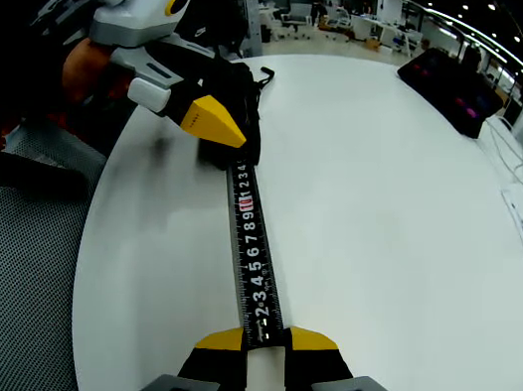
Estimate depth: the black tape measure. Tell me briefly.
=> The black tape measure is at a depth of 4.5 inches.
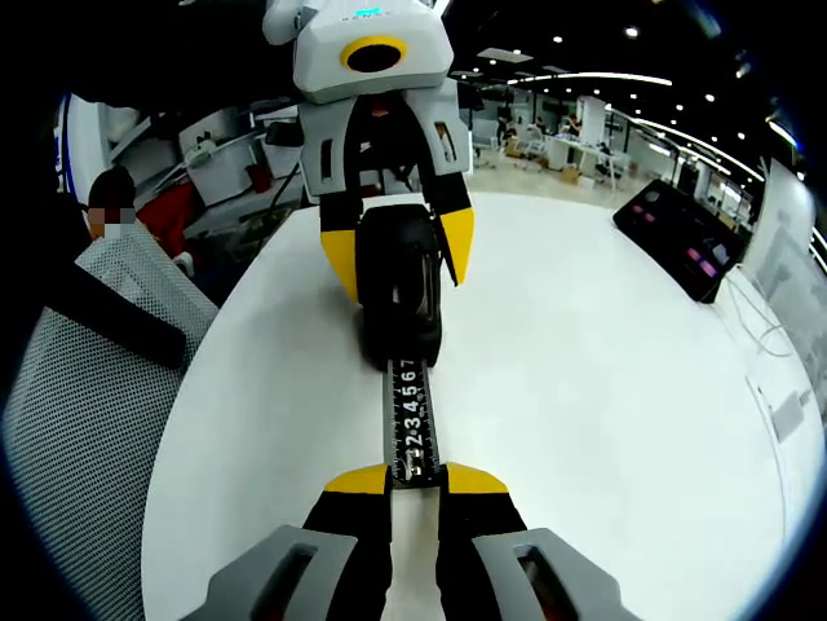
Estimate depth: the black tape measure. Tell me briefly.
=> The black tape measure is at a depth of 4.9 inches.
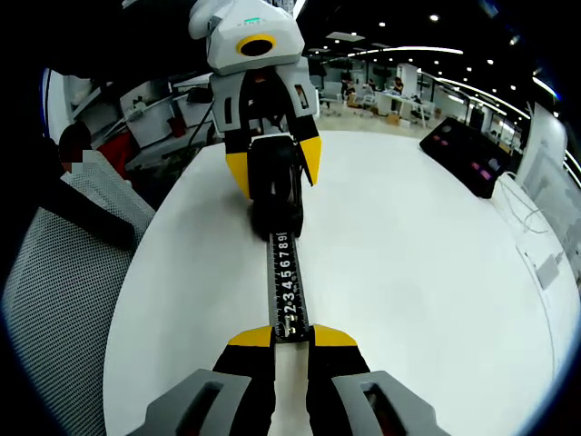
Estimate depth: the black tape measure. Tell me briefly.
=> The black tape measure is at a depth of 4.9 inches.
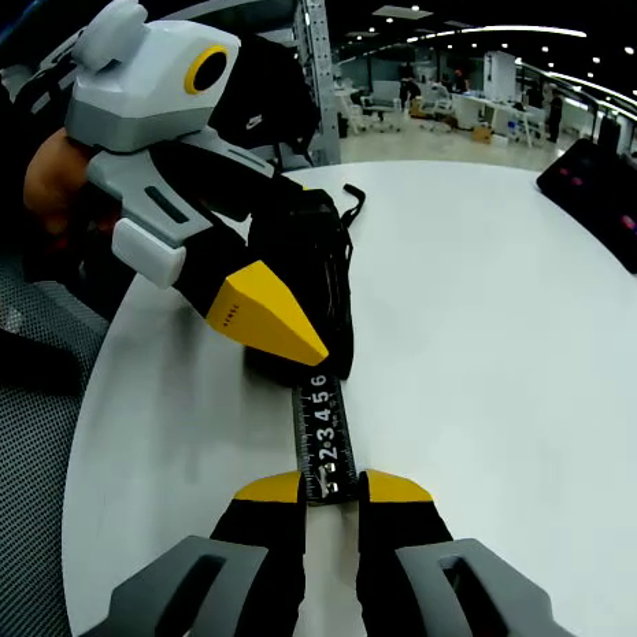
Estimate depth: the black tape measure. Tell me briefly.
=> The black tape measure is at a depth of 4.5 inches.
